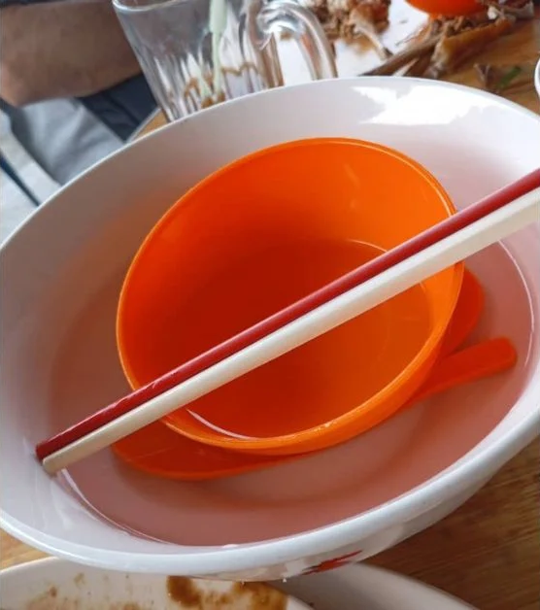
I'd like to know the width of the orange plastic bowl at pixel (277, 266). Roughly is fine. Spell it out.
=> twelve centimetres
Now find how far the orange spoon handle at pixel (468, 366) is from the orange plastic bowl at pixel (277, 266). Roughly is fine. Spell it out.
=> nine centimetres
How far off is the orange spoon handle at pixel (468, 366) from whoever took this picture? Roughly is fine. Spell it out.
=> thirty-six centimetres
Find the distance between the orange plastic bowl at pixel (277, 266) and the camera. Roughly is fine. Spell it out.
=> forty-two centimetres
